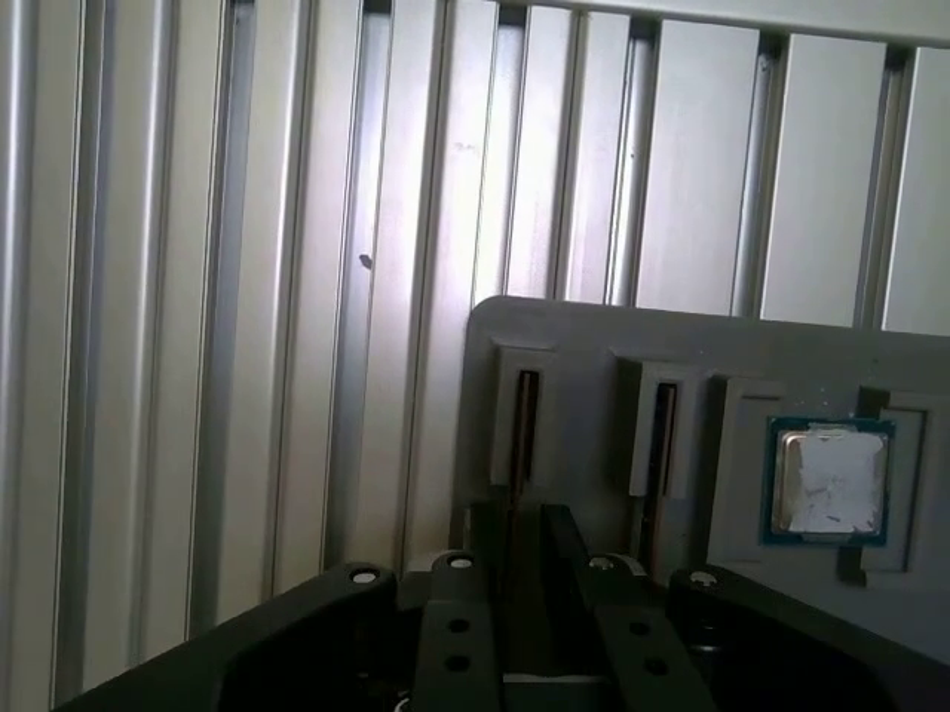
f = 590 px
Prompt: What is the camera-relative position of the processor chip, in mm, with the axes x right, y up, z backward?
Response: 97, -29, -161

